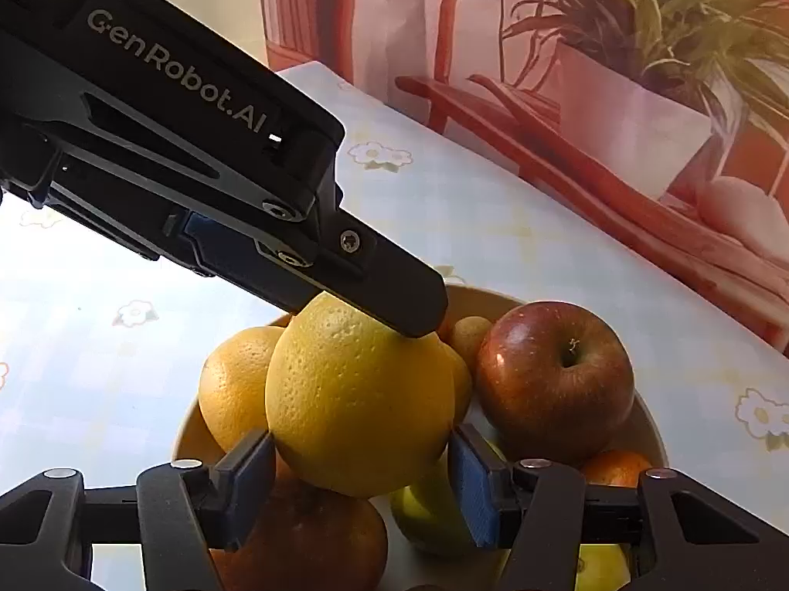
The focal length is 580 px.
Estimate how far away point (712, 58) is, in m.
0.300
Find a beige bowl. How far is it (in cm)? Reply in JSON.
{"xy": [471, 575], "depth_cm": 19.2}
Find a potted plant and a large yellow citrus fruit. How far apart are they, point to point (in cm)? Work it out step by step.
Potted plant: at (678, 49), depth ~ 31.9 cm
Large yellow citrus fruit: at (359, 398), depth ~ 12.3 cm
Offset across the image ~ 28.6 cm
Depth offset = 31.9 - 12.3 = 19.6 cm
Distance = sqrt(offset across the image**2 + depth offset**2) = sqrt(28.6**2 + 19.6**2) = 34.7 cm
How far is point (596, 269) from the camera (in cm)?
31.9
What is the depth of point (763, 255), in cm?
33.9
